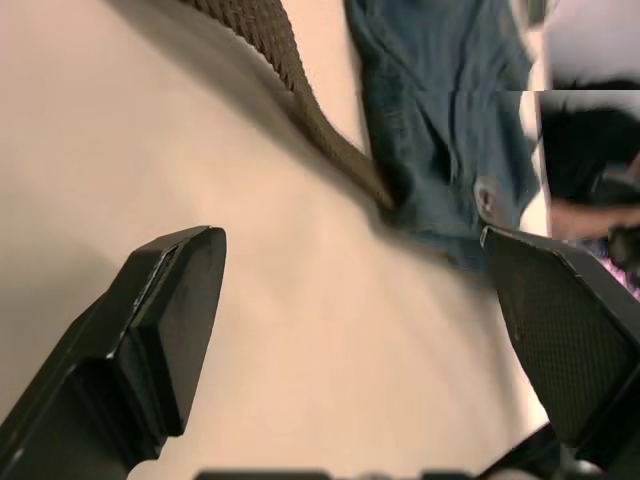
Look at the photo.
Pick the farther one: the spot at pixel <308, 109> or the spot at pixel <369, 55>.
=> the spot at pixel <369, 55>
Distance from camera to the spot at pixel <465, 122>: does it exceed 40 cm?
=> no
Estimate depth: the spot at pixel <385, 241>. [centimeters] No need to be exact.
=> 23 cm
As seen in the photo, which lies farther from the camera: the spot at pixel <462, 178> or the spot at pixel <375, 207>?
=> the spot at pixel <462, 178>
